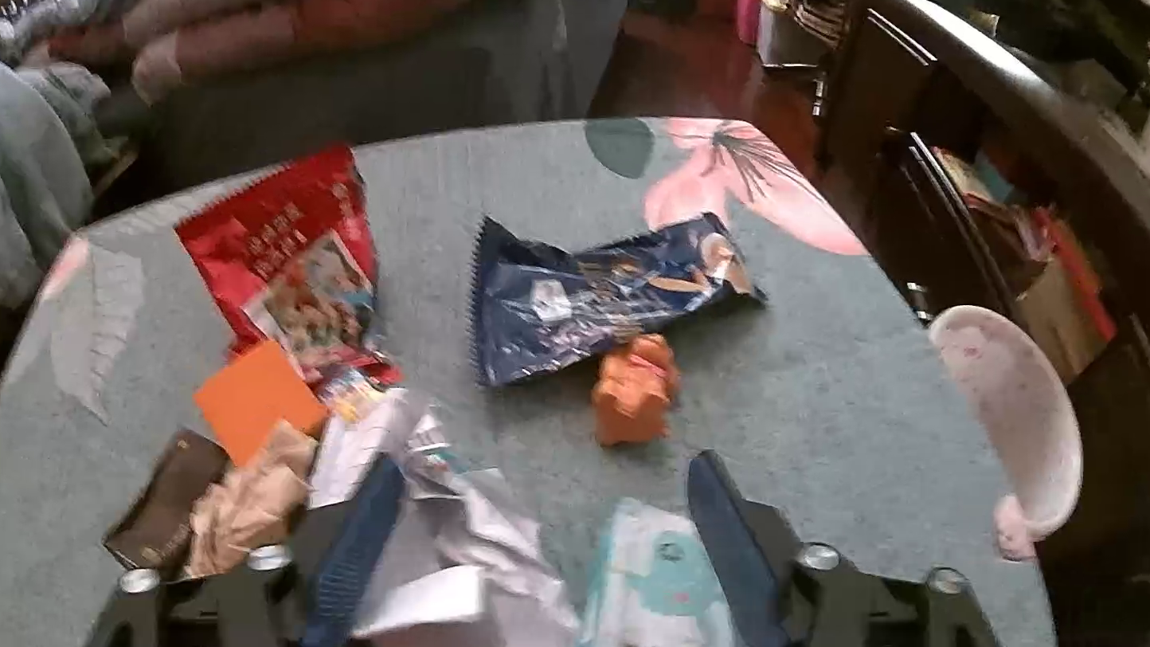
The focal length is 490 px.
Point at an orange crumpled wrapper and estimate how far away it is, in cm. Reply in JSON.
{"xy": [633, 394], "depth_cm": 16.1}
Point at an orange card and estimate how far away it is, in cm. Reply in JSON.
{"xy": [259, 401], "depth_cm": 13.6}
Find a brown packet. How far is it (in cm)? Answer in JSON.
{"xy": [167, 505], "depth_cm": 11.5}
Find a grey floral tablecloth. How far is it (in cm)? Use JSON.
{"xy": [828, 390], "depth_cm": 18.2}
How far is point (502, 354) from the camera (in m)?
0.178
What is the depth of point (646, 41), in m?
1.862
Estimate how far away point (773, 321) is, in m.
0.206
